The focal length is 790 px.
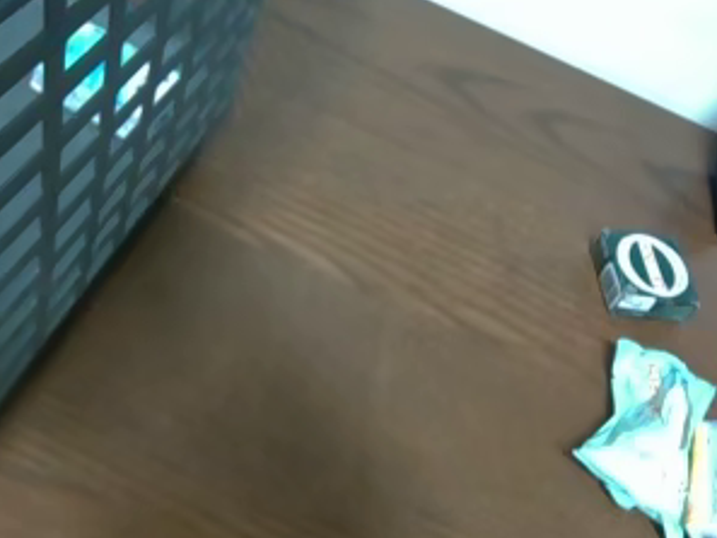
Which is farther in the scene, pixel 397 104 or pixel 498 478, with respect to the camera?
pixel 397 104

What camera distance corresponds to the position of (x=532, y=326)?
510mm

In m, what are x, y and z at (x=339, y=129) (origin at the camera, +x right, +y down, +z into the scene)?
(-0.012, -0.101, 0.581)

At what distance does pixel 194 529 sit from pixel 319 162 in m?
0.273

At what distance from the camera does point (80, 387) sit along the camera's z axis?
0.405 m

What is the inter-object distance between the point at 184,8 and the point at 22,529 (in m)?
0.239

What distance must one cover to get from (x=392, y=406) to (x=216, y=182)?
0.188m

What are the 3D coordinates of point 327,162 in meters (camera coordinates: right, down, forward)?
(-0.020, -0.073, 0.555)

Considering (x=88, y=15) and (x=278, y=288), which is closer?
(x=88, y=15)

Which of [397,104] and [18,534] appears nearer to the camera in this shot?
[18,534]

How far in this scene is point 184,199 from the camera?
19.74 inches

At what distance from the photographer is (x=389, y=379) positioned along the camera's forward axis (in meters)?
0.456

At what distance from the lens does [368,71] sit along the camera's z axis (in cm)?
63.1

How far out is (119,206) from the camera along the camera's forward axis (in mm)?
380

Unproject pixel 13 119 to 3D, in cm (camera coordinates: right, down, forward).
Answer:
(-9.9, -4.3, 23.8)

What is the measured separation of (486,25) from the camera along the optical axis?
720 mm

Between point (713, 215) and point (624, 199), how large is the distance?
87mm

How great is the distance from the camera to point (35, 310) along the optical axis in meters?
0.329

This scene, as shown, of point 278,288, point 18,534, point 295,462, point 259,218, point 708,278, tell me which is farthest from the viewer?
point 708,278

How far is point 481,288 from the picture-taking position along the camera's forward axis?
52.0cm

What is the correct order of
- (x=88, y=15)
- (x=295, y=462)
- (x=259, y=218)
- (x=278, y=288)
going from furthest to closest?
(x=259, y=218), (x=278, y=288), (x=295, y=462), (x=88, y=15)

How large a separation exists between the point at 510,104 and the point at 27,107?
0.483 metres

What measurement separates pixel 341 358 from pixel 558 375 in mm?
143
